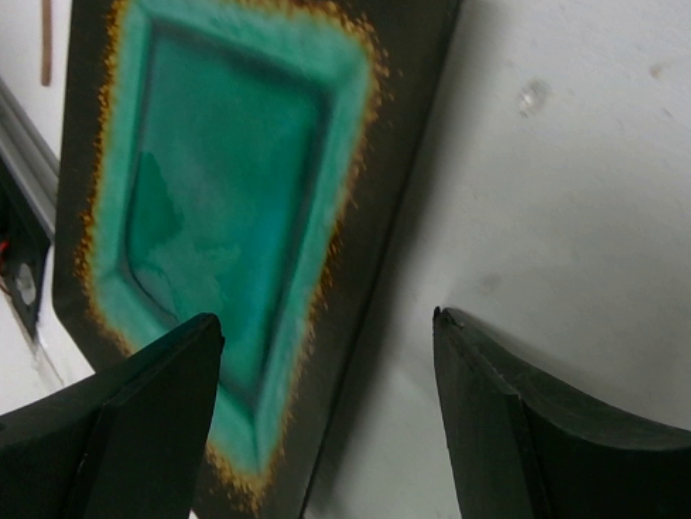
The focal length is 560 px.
Estimate how far pixel <293, 283> lies from pixel <144, 310> in the physical scene. (Unit: millimetres)
104mm.
Please report the distance between the lens and pixel <293, 283>. (Unit: millimetres)
184mm.
How far is pixel <144, 310> from where the picture was taken? (Unit: millimetres)
255mm.
What's the depth of pixel <688, 388> in this frame? (Unit: millimetres)
112mm.
